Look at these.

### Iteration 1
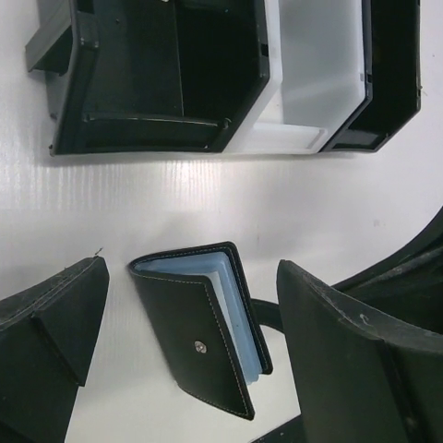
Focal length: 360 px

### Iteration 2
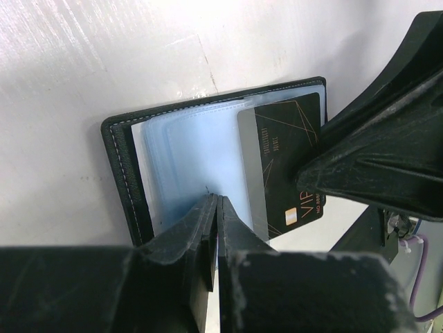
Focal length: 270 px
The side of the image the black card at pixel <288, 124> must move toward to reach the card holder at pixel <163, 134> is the left.
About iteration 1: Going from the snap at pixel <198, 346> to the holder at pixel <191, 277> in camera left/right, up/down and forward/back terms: 0.4 centimetres left, 4.7 centimetres up and 2.1 centimetres back.
